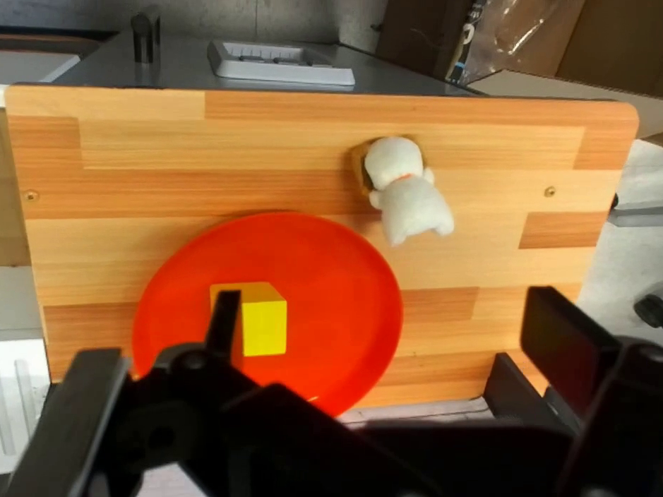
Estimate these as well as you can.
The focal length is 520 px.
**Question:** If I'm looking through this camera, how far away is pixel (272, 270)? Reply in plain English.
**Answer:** Approximately 35.5 cm.

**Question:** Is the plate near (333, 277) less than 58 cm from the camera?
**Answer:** yes

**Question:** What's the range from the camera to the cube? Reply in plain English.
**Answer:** Close to 33.6 cm.

